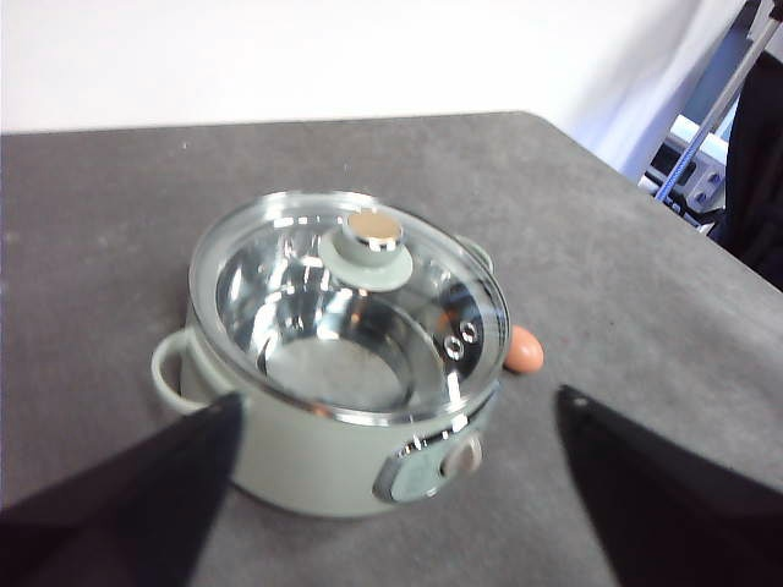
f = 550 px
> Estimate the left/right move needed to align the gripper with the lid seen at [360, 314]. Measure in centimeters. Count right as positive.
-4
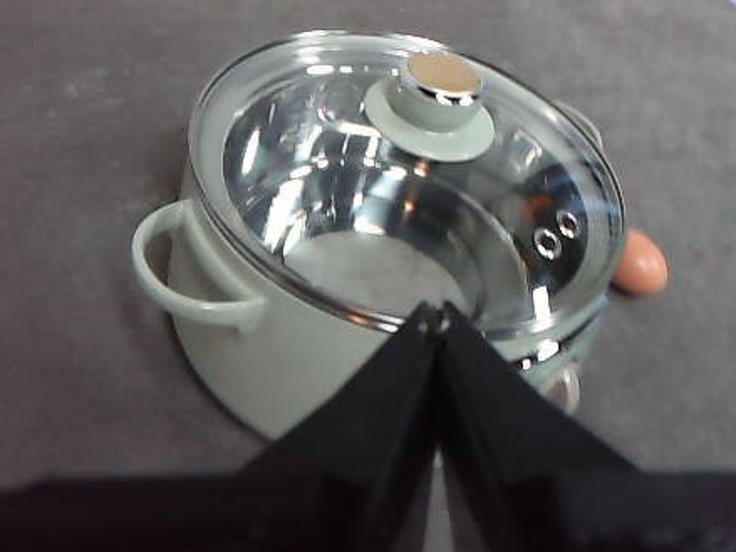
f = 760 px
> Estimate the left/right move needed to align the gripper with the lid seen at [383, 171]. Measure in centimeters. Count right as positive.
-4
